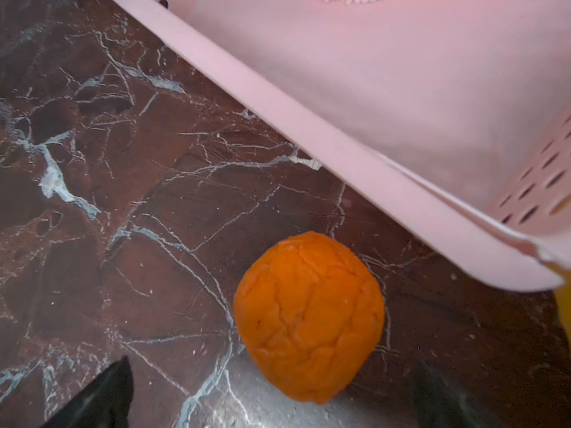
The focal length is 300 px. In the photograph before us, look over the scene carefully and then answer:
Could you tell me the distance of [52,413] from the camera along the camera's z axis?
18.1cm

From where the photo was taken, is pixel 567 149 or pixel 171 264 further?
pixel 171 264

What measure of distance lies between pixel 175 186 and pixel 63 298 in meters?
0.11

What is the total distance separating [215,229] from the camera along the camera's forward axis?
0.19 m

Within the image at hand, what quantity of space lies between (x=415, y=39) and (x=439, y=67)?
22 mm

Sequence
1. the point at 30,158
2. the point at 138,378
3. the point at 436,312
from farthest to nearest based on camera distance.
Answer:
the point at 30,158 > the point at 138,378 > the point at 436,312

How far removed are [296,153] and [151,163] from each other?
104 millimetres

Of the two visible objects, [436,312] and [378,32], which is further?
[378,32]

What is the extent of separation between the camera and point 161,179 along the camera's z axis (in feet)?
0.66

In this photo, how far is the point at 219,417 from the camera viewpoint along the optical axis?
16.2 cm

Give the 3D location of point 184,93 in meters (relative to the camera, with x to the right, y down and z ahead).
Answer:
(-0.075, -0.084, 0.213)

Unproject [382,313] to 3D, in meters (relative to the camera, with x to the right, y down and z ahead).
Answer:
(0.037, 0.036, 0.117)

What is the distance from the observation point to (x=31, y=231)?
0.21m

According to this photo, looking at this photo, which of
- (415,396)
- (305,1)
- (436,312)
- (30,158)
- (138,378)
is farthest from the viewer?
(30,158)

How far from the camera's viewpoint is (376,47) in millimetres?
186

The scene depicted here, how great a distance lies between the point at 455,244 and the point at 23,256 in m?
0.28

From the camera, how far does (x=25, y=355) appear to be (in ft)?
0.64

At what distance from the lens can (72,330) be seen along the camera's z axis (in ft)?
0.62

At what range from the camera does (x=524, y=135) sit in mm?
159

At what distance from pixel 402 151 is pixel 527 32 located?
92 millimetres

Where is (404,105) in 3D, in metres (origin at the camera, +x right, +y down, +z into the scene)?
(0.069, -0.059, 0.176)

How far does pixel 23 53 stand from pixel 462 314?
396 mm

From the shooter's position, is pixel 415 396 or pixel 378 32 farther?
pixel 378 32
